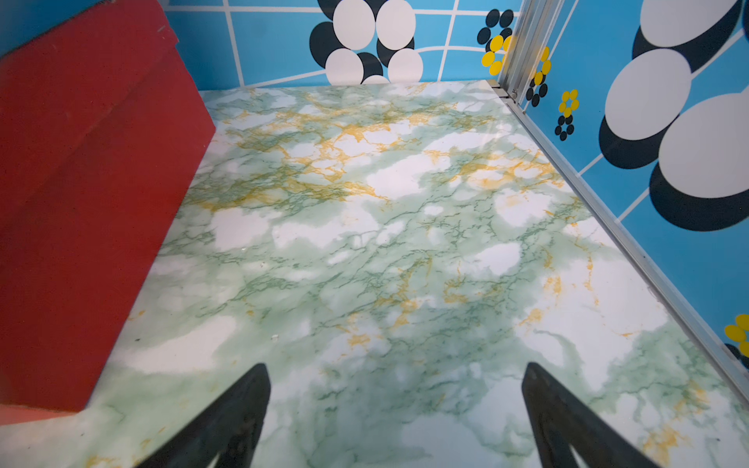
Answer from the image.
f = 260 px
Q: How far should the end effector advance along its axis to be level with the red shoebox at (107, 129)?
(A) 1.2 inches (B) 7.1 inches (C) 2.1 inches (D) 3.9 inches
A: D
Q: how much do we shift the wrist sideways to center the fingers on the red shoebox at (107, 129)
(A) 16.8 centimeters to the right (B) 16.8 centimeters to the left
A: B
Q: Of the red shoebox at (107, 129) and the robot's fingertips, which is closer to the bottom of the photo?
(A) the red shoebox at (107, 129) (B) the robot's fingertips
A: B
